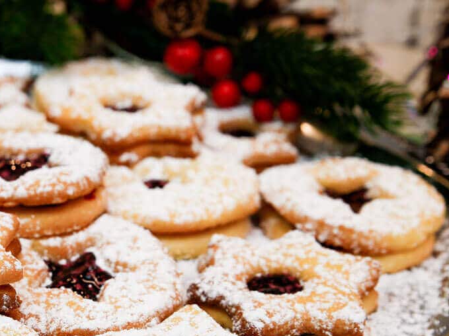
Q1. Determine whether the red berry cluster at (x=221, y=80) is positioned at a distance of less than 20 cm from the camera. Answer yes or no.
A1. No

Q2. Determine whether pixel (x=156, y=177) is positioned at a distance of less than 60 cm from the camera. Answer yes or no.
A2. Yes

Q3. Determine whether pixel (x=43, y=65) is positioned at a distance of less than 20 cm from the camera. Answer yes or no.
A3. No

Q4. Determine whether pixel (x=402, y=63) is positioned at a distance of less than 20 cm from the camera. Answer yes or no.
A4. No

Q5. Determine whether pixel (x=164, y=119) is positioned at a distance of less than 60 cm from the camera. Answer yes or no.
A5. Yes

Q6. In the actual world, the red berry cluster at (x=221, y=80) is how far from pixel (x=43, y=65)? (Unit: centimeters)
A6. 7.3 cm

